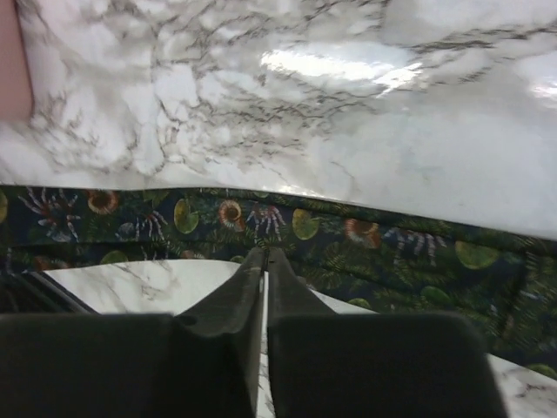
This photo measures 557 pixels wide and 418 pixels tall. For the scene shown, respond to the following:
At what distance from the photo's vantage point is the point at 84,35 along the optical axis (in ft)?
0.934

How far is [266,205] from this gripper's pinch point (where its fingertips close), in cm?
7.7

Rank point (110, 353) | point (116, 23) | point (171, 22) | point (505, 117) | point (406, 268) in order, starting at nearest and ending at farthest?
point (110, 353) < point (505, 117) < point (406, 268) < point (171, 22) < point (116, 23)

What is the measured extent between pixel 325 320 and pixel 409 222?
0.159m

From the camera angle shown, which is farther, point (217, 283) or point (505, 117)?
point (217, 283)

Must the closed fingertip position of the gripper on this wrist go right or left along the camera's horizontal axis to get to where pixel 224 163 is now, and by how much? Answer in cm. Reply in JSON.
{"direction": "left", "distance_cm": 3.3}

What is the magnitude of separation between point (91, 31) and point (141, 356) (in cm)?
32.8

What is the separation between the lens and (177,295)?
0.299 metres

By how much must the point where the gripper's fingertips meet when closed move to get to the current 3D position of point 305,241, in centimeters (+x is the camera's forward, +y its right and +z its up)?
(6.0, 2.1, 0.1)

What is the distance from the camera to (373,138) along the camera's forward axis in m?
0.183

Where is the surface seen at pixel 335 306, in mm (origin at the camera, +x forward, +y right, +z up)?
(211, 34, -59)

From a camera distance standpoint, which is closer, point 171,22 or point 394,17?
point 394,17

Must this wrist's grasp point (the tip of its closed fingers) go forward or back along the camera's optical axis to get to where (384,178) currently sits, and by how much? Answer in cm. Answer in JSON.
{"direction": "forward", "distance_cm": 3.6}

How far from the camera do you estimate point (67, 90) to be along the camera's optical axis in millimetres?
315

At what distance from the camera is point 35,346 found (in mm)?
32

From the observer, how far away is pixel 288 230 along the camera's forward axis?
0.703 ft

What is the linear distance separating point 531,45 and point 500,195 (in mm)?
64

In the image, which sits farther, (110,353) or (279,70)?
(279,70)

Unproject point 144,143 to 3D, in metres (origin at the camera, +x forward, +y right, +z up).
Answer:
(0.277, -0.111, 0.055)

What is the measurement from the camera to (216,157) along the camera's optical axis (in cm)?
24.1

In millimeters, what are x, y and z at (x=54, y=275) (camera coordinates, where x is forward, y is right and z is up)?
(415, -278, -80)

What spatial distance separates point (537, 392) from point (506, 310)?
51 mm

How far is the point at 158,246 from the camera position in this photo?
0.263 metres

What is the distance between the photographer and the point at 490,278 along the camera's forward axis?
16.0cm

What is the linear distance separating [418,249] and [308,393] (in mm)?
161

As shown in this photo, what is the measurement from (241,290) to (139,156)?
224 millimetres

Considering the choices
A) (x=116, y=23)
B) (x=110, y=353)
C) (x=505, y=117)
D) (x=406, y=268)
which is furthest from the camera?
(x=116, y=23)
